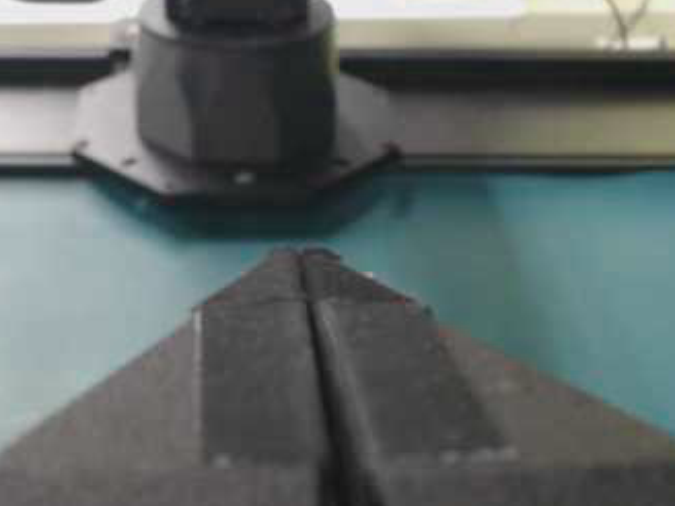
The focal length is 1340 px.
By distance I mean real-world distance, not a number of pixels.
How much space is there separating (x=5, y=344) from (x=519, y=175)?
27.7 cm

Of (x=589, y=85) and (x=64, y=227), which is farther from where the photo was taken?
(x=589, y=85)

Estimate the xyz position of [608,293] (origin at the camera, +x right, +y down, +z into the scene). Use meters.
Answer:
(0.117, 0.018, 0.594)

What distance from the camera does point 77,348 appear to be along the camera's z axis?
0.553 metres

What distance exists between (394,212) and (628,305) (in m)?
0.123

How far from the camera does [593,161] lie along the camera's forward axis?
2.286ft

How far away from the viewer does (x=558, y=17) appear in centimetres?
100.6

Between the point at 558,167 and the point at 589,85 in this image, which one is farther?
the point at 589,85

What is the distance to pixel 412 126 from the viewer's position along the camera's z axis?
74.0 cm

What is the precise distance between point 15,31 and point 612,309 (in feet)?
1.816

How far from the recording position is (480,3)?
1.015 metres

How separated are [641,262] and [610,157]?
0.323 ft

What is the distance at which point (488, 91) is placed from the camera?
0.784 m

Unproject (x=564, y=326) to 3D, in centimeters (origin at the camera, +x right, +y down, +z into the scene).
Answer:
(9.5, 3.1, 57.0)

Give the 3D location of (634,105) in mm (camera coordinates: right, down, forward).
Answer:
(168, -83, 774)

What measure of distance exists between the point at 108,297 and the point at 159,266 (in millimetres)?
34

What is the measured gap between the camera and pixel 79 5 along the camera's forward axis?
3.293 ft

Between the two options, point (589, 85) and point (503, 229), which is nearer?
point (503, 229)

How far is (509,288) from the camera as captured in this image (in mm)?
593

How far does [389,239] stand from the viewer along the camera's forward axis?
2.049ft
